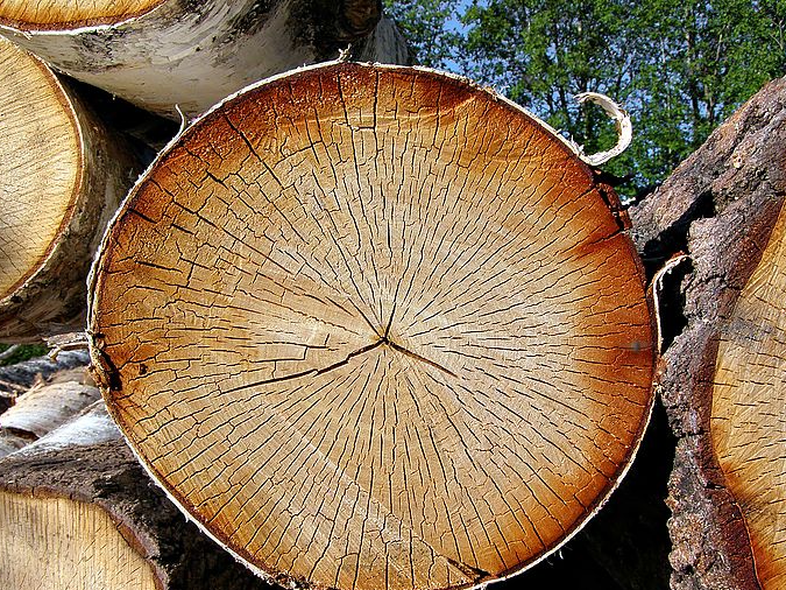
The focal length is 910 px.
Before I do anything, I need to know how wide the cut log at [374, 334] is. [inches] 11.0 inches.
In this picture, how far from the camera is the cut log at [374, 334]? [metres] 0.448 metres.
